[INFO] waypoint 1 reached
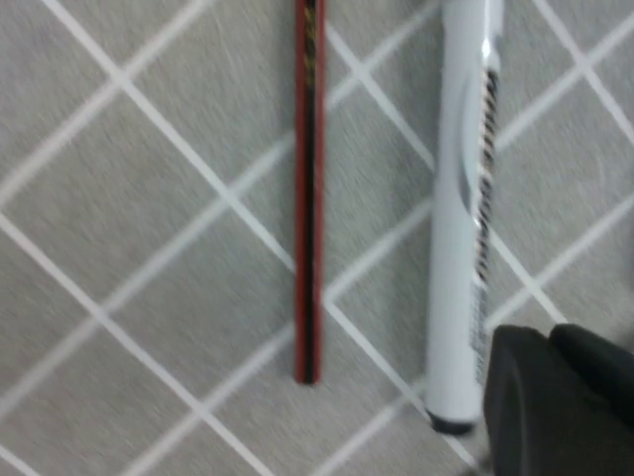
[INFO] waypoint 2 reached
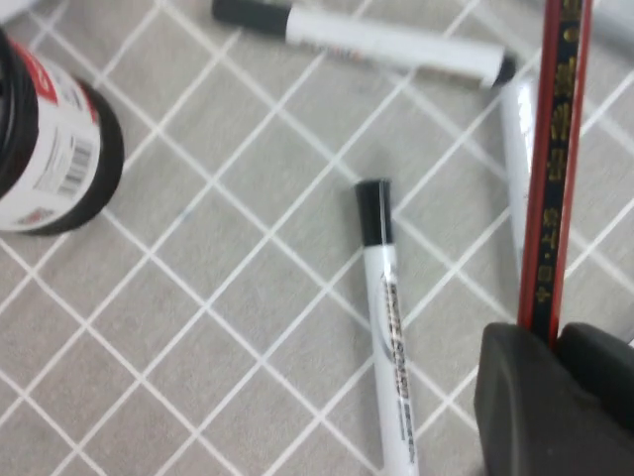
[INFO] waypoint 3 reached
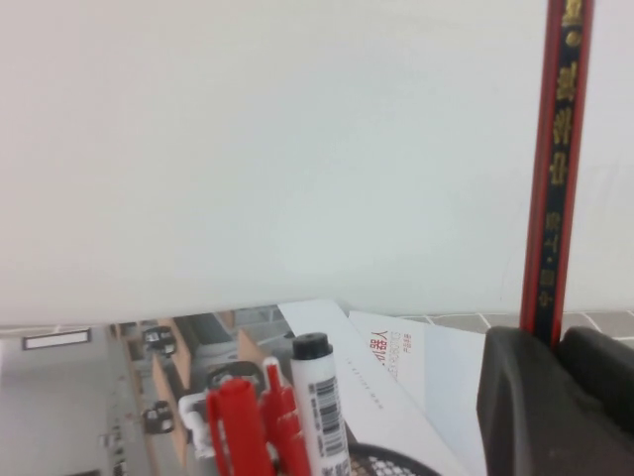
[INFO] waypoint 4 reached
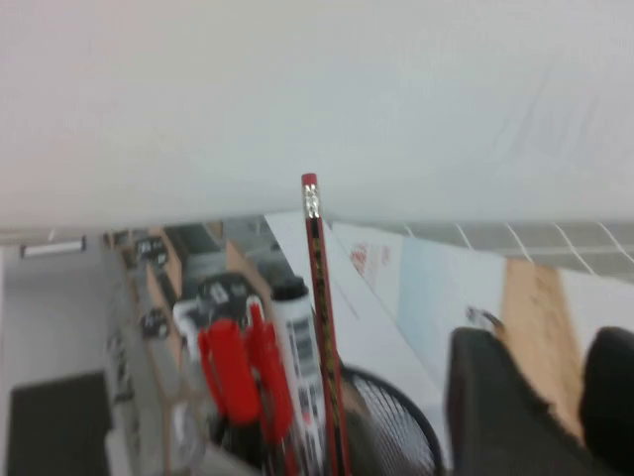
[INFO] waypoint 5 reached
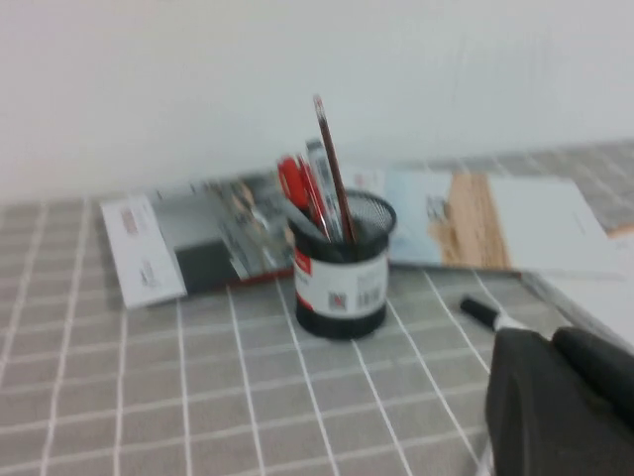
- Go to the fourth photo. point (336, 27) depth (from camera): 40.0 cm
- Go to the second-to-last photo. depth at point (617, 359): 10.7 cm
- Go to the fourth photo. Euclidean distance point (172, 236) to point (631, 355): 40.4 cm
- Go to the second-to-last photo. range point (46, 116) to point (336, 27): 20.6 cm
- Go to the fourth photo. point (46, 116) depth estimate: 41.3 cm
